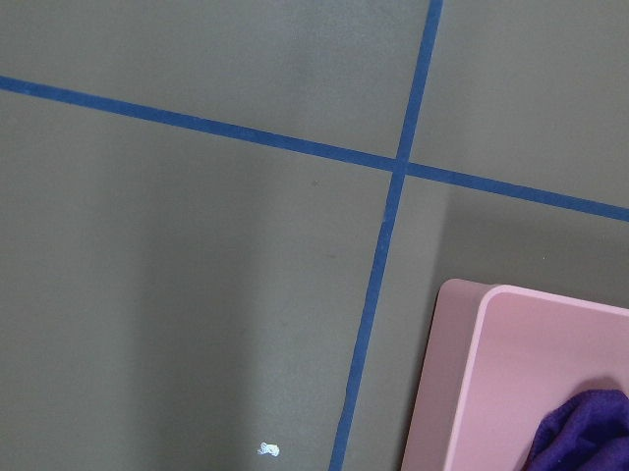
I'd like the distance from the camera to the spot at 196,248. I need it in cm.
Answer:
approximately 34.8 cm
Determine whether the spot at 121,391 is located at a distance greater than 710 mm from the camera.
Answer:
no
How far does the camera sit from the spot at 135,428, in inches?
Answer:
approximately 13.8 in
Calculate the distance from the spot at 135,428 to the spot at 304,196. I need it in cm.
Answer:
approximately 22.2 cm
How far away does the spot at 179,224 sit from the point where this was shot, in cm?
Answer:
approximately 34.7 cm
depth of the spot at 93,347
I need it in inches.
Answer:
approximately 13.7 in
